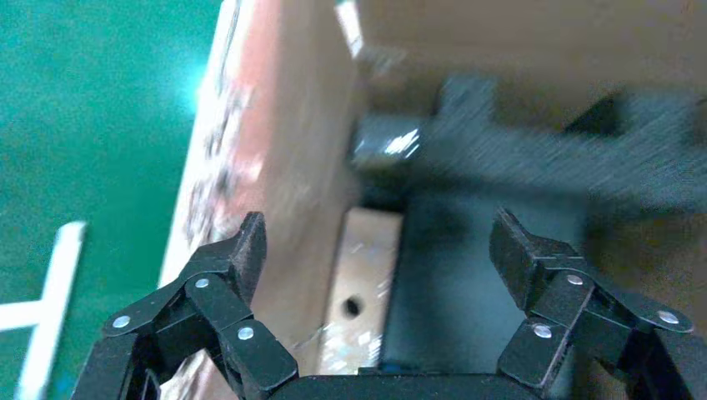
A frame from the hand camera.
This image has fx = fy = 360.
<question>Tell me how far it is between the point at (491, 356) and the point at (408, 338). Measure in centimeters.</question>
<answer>approx. 7.1 centimeters</answer>
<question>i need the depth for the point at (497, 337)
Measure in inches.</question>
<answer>approx. 12.1 inches</answer>
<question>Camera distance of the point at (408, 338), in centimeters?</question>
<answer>approx. 31.8 centimeters</answer>
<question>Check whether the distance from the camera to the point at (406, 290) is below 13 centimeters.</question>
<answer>no</answer>
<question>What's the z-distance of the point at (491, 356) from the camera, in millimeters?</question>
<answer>approx. 307 millimeters</answer>
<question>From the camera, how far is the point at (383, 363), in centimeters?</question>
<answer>approx. 31.8 centimeters</answer>
